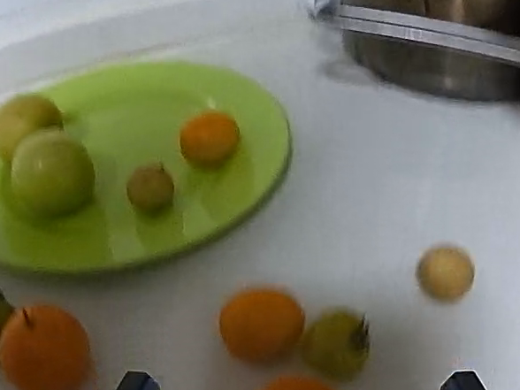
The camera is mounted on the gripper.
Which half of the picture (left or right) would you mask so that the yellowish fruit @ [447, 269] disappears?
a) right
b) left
a) right

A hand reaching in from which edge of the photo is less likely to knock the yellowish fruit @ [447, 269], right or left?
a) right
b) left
b) left

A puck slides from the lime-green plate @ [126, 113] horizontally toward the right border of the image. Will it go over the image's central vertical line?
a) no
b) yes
b) yes

